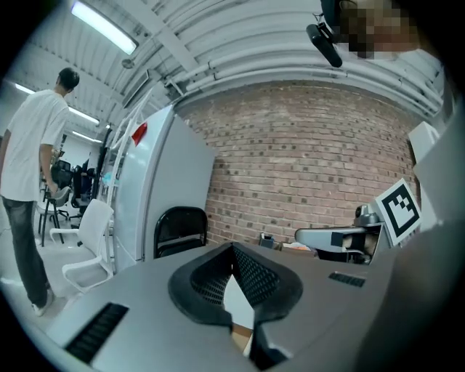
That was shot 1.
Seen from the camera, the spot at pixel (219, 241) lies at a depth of eight hundred seventy-seven millimetres.
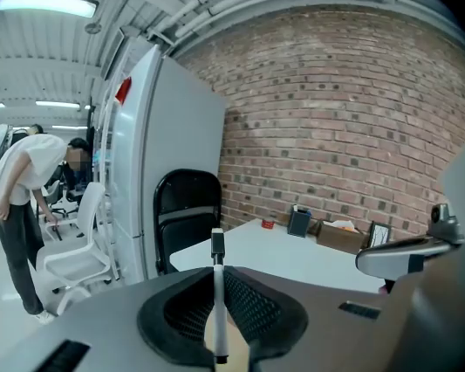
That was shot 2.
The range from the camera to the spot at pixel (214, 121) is seven hundred sixty millimetres.
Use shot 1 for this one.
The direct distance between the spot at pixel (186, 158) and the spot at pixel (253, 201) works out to five hundred seventy-three millimetres.
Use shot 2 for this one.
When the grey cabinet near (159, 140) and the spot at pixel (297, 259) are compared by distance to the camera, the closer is the spot at pixel (297, 259).
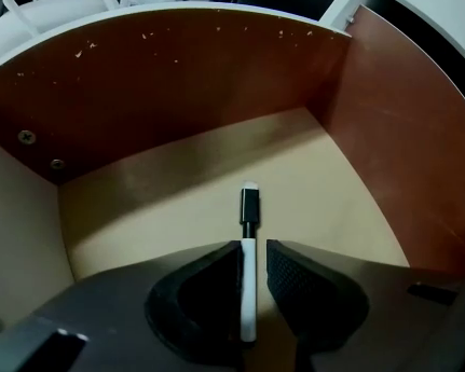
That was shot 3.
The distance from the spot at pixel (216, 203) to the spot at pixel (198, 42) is one hundred ten millimetres.
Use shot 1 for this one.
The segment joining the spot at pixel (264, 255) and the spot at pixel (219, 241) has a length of nine hundred sixteen millimetres.
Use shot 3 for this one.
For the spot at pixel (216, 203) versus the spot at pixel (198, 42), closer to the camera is the spot at pixel (198, 42).
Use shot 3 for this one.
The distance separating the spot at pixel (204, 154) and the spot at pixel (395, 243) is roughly two hundred forty-nine millimetres.
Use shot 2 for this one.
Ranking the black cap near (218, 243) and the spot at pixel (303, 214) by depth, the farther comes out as the spot at pixel (303, 214).
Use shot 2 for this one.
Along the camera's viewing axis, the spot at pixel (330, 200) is five hundred eighty-nine millimetres out.
